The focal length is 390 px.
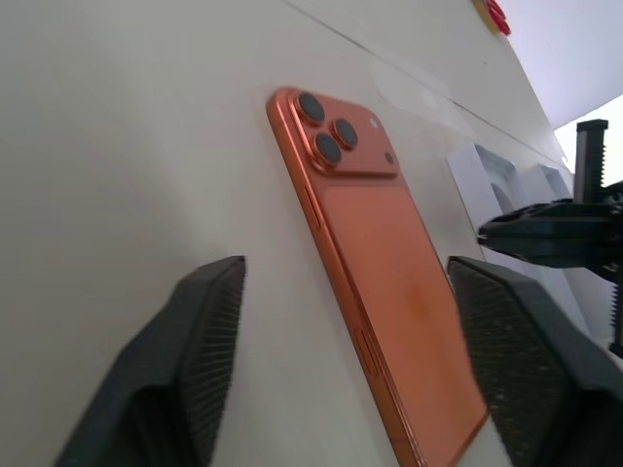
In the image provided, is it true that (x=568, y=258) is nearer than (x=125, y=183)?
No

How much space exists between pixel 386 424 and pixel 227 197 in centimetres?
9.8

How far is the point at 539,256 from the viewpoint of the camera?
191mm

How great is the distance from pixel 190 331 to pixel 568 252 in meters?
0.196

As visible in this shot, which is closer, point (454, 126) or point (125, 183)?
point (125, 183)

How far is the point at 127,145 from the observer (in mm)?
109

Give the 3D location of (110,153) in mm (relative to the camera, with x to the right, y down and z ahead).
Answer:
(-56, -23, 105)

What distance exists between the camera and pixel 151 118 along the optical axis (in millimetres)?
118

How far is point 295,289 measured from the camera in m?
0.134

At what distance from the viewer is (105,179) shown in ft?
0.331

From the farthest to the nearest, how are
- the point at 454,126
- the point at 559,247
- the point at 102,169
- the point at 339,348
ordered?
the point at 454,126, the point at 559,247, the point at 339,348, the point at 102,169

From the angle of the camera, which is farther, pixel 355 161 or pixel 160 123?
pixel 355 161

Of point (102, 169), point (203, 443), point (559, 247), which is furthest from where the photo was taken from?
point (559, 247)

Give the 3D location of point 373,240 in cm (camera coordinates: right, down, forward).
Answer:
(2.6, 0.2, 16.2)

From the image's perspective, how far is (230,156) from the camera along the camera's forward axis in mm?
138

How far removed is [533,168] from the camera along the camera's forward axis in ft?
1.374

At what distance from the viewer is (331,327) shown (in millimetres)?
138

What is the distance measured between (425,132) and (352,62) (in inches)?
3.11

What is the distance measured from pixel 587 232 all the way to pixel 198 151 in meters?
0.184

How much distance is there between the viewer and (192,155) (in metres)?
0.124

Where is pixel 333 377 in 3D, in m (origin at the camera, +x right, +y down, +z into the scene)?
(0.007, 0.048, 0.129)

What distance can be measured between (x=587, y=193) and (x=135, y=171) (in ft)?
0.762

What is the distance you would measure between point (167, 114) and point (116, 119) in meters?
0.018
